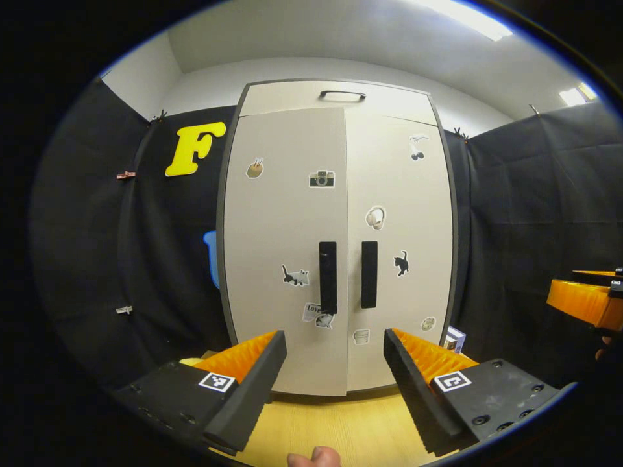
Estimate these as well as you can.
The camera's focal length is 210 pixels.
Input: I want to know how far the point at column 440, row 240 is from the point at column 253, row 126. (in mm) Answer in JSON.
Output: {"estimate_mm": 487}
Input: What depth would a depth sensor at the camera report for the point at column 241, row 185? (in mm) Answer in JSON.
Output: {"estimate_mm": 377}
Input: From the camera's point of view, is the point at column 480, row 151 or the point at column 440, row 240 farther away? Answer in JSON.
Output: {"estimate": "point at column 480, row 151"}
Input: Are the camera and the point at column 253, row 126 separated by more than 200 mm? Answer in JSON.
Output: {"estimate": true}
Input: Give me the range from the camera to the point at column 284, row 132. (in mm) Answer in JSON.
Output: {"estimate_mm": 372}
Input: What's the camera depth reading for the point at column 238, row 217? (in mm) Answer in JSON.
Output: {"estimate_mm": 375}
